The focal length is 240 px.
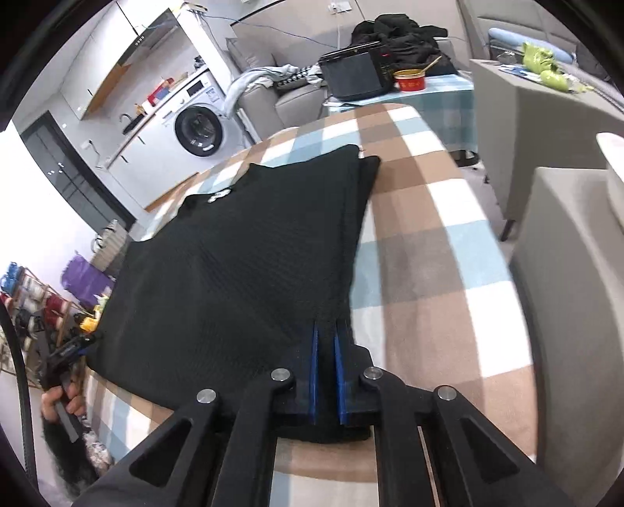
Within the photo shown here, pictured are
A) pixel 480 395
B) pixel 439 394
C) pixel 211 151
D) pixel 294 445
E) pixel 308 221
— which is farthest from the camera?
pixel 211 151

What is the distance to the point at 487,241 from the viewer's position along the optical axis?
16.1 cm

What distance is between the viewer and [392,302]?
0.555 ft

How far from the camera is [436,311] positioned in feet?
0.50

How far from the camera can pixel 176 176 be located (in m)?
2.24

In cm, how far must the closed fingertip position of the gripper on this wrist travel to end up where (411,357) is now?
6.4

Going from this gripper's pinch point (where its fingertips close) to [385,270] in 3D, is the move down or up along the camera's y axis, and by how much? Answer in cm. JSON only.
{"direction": "up", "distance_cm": 3.6}

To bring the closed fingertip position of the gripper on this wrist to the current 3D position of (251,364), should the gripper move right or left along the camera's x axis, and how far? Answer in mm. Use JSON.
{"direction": "left", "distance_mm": 57}

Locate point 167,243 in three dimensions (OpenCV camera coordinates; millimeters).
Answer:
(-278, -46, 368)

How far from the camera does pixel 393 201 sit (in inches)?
9.03

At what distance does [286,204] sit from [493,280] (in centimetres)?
23.4

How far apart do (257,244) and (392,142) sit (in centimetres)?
24.1

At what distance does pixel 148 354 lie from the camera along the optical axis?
0.755 ft

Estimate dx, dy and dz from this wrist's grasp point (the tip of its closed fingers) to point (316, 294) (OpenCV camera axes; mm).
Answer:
(-4, -16, 63)

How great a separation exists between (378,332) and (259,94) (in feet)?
5.83

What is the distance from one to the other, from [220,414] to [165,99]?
2.56m

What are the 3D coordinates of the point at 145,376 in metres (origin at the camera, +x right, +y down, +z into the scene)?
(-0.214, 0.131, 0.211)

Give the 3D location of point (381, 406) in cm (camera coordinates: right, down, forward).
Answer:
(1.9, 4.3, 6.4)

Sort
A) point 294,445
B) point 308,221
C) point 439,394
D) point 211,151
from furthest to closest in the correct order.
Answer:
point 211,151
point 308,221
point 294,445
point 439,394

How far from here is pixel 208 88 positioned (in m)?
1.40

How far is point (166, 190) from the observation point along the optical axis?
2.43 metres

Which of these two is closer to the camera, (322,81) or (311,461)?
(311,461)

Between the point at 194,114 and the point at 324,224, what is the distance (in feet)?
7.12

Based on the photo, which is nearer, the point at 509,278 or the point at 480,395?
the point at 480,395

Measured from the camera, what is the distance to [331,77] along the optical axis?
0.77 meters

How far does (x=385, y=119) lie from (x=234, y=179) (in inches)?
12.62

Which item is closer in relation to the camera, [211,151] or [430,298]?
[430,298]
